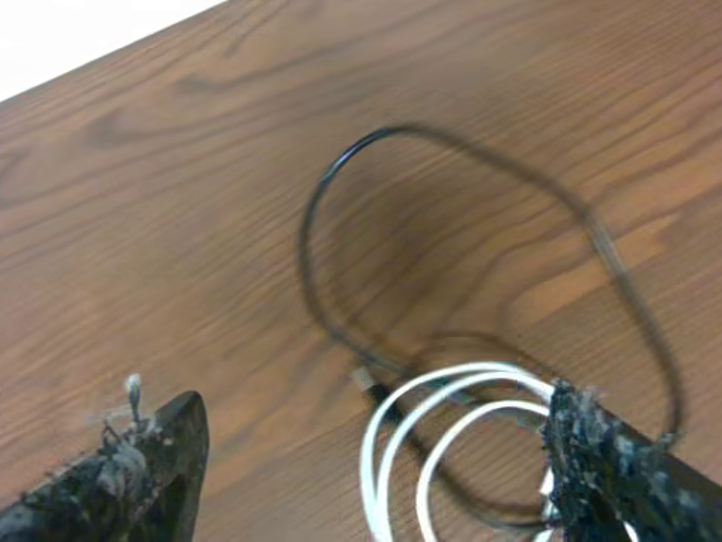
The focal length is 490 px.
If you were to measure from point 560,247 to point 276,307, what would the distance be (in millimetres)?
175

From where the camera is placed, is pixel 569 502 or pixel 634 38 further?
pixel 634 38

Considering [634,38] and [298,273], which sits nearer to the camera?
[298,273]

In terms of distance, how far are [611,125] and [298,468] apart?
0.288 meters

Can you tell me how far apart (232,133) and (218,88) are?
4.8 cm

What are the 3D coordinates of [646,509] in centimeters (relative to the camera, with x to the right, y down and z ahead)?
(4.1, 3.4, 6.8)

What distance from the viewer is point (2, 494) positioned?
279 mm

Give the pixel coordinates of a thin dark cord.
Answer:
(306,240)

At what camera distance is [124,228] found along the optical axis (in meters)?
0.339

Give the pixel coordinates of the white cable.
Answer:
(415, 384)

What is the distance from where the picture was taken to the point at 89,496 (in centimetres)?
6.2

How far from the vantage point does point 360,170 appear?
330 mm

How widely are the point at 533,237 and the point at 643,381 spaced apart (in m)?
0.099

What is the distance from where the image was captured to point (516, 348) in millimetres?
270

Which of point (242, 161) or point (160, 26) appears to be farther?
point (160, 26)

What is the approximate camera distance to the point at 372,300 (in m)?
0.293

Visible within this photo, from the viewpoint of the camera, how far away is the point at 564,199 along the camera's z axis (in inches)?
11.82

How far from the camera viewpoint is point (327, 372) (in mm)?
280

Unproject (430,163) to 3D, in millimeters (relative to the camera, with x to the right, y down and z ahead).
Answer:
(47, -72, 324)
